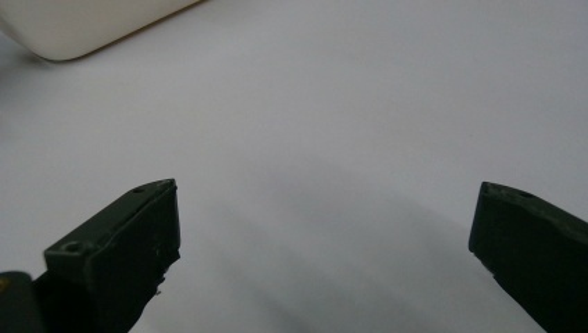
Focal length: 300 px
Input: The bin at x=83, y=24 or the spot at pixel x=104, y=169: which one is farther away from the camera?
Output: bin at x=83, y=24
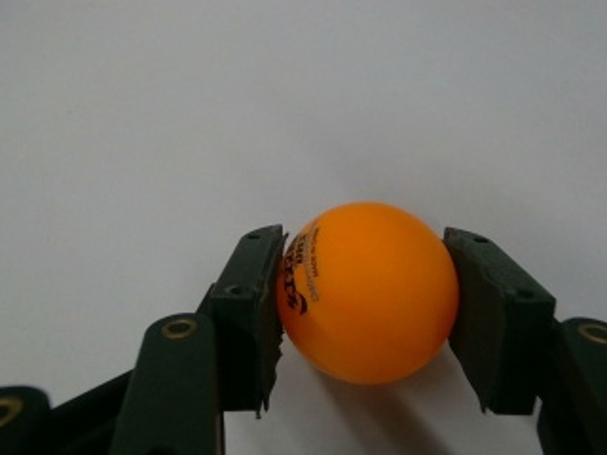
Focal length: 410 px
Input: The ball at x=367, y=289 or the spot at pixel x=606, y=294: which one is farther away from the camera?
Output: spot at pixel x=606, y=294
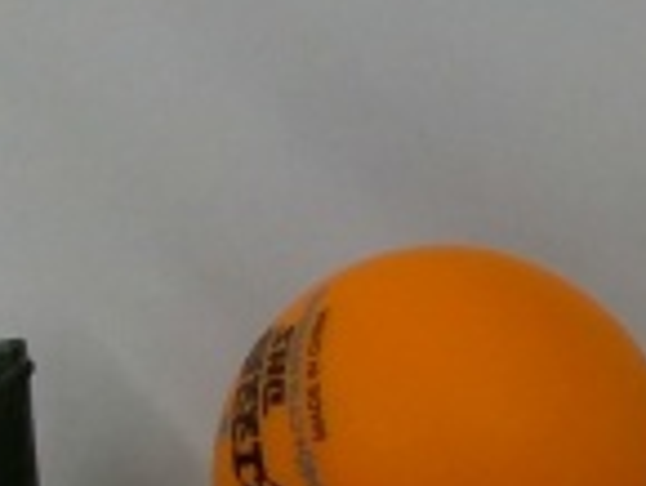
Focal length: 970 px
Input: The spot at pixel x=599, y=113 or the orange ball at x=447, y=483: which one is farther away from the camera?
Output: spot at pixel x=599, y=113
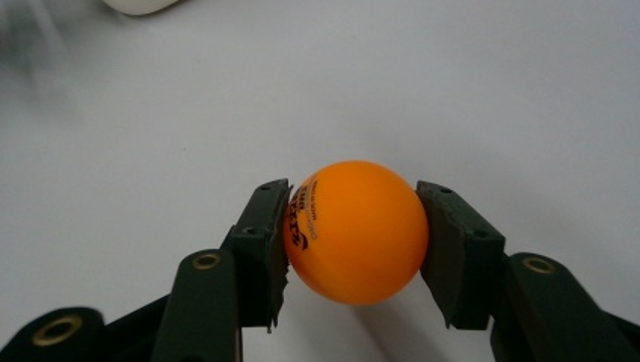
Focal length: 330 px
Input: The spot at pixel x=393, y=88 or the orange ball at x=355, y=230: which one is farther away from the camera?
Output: spot at pixel x=393, y=88
